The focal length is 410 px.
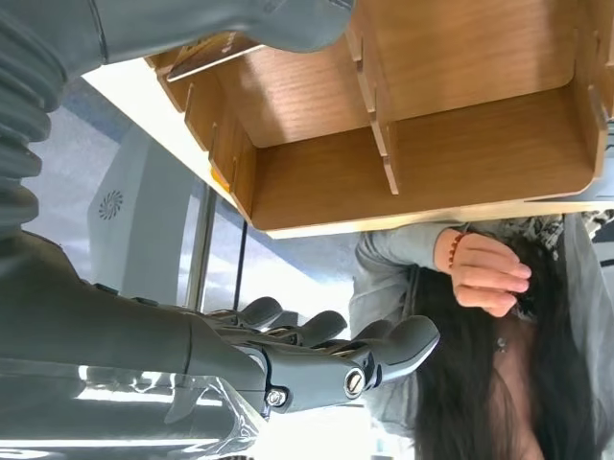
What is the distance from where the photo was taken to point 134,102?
14.55 inches

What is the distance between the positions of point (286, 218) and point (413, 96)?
102mm

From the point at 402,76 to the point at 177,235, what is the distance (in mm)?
1099

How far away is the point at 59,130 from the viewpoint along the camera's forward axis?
176.3 cm

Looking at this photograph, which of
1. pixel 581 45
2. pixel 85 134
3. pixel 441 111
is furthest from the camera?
pixel 85 134

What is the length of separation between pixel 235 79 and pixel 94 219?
1.11 metres

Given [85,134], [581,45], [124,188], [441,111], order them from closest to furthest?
[581,45]
[441,111]
[124,188]
[85,134]

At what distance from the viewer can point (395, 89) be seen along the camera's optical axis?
0.757ft

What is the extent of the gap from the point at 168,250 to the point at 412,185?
106.9 centimetres

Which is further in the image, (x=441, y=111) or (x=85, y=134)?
(x=85, y=134)

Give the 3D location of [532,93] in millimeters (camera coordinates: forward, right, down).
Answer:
(218, 121, -73)

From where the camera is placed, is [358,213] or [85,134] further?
[85,134]

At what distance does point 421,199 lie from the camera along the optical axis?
0.22 metres

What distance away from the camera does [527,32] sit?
197 millimetres

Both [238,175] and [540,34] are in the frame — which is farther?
[238,175]

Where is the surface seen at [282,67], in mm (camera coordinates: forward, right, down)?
(234, -14, -92)

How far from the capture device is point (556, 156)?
0.20 m

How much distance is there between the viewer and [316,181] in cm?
25.4

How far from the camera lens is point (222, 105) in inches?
9.68

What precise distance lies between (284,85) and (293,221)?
80 millimetres

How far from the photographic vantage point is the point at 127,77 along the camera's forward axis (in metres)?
0.34

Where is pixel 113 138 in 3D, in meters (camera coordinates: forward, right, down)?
(1.791, -0.833, -0.395)

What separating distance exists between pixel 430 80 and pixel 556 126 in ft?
0.22
